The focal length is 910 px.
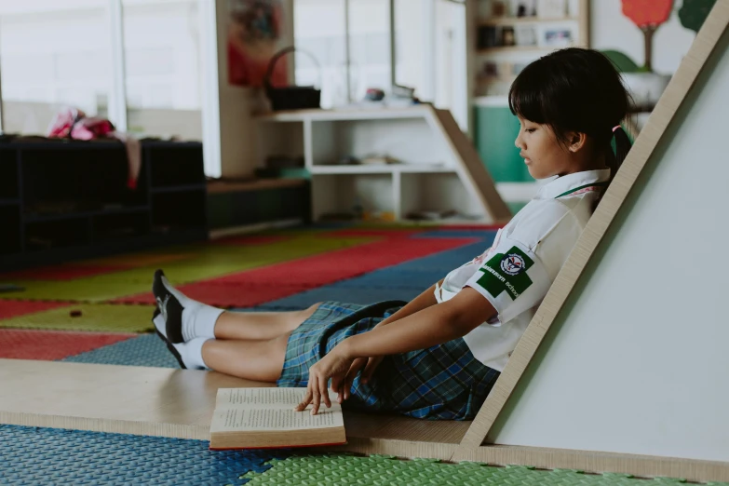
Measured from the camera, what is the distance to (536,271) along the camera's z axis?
4.90ft

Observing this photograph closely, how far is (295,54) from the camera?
8.25m

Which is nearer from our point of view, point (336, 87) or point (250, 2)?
point (250, 2)

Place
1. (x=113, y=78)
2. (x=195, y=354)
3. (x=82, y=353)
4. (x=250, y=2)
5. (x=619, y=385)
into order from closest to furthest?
(x=619, y=385), (x=195, y=354), (x=82, y=353), (x=113, y=78), (x=250, y=2)

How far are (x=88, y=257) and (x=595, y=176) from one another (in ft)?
13.6

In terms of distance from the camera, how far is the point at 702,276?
4.45 ft

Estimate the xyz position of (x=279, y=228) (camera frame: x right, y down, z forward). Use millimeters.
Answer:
(-659, -112, 7113)

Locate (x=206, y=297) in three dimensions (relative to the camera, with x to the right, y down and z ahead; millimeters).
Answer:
(-615, 212, 3555)

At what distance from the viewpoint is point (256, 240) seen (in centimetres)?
610

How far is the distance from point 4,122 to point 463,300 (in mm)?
4376

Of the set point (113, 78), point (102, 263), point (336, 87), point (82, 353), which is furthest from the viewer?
point (336, 87)

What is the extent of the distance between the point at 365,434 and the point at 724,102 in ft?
2.60

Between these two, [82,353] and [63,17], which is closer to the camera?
[82,353]

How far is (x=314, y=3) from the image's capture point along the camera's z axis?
865 cm

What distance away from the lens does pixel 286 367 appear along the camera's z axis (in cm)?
190

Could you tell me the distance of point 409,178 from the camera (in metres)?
7.50

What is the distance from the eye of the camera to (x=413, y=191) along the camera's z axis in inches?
299

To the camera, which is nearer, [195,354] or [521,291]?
[521,291]

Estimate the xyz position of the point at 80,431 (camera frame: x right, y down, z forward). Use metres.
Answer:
(-0.54, 0.36, 1.72)

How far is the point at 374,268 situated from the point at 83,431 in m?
2.70

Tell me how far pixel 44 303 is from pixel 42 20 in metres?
2.63

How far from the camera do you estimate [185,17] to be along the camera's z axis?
21.9ft

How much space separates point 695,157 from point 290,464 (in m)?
0.80
